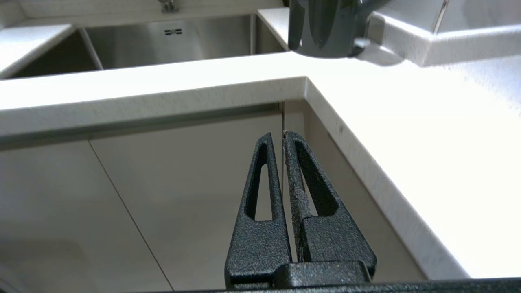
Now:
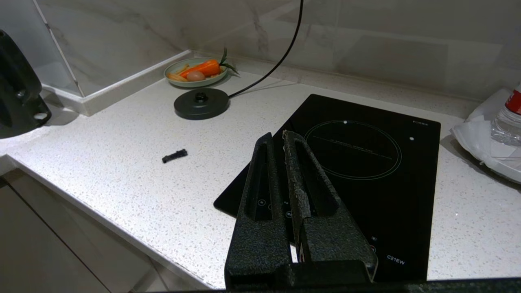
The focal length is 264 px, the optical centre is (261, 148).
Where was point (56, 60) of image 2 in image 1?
out of view
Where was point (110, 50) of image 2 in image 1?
out of view
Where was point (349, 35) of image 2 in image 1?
out of view
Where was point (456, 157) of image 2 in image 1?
out of view
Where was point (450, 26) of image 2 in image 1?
out of view
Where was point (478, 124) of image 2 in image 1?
out of view
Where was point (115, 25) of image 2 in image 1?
out of view
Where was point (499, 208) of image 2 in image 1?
out of view
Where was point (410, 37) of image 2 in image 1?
out of view
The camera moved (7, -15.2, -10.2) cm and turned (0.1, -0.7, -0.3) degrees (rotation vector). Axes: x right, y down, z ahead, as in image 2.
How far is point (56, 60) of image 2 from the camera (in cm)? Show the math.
Match in image 1: out of view, so can't triangulate
Depth ≈ 60.4 cm
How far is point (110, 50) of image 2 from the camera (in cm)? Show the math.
Match in image 1: out of view, so can't triangulate
Depth ≈ 67.0 cm
